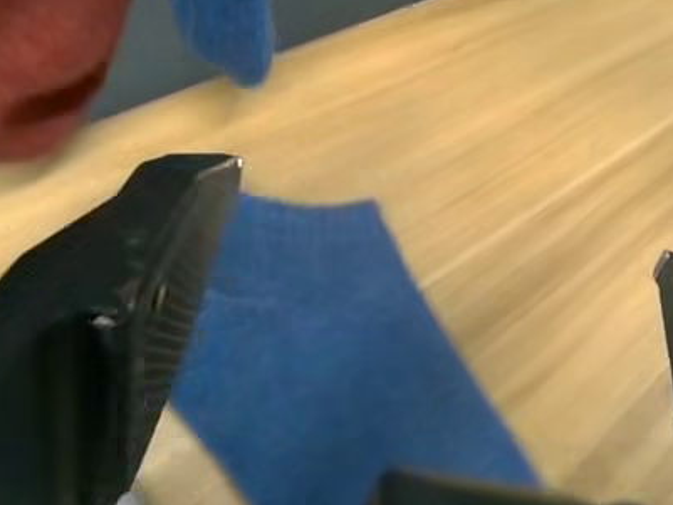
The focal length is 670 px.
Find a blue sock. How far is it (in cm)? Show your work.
Position in the image: (321, 381)
Edges: (211, 447), (431, 315)
Apparent span = sqrt((431 - 211)^2 + (447 - 315)^2) = 257 px
Physical span ≈ 8.0 cm
Depth = focal length * physical span / apparent span = 670 * 8.0 / 257 = 20.9 cm
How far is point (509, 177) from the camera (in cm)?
25.9
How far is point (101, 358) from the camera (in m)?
0.06
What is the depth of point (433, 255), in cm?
23.6
